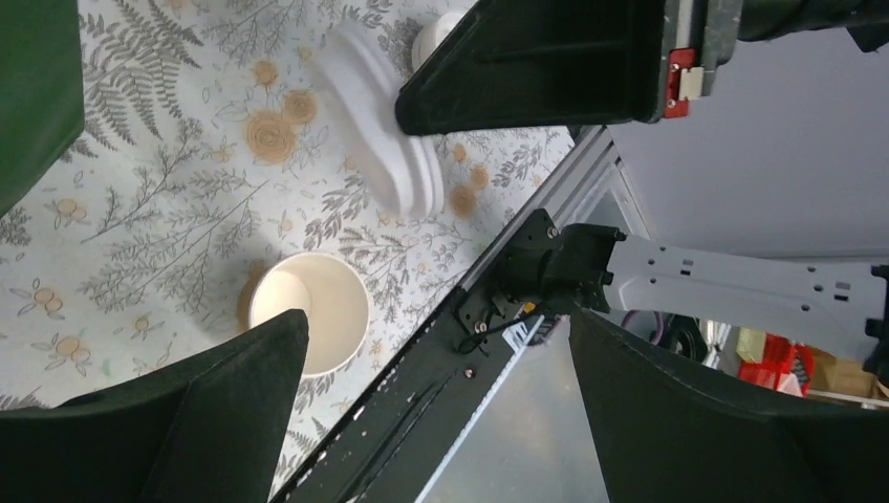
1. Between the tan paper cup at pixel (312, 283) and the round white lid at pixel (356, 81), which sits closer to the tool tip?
round white lid
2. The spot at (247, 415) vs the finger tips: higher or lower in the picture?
lower
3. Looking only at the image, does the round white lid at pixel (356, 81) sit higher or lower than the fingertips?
higher
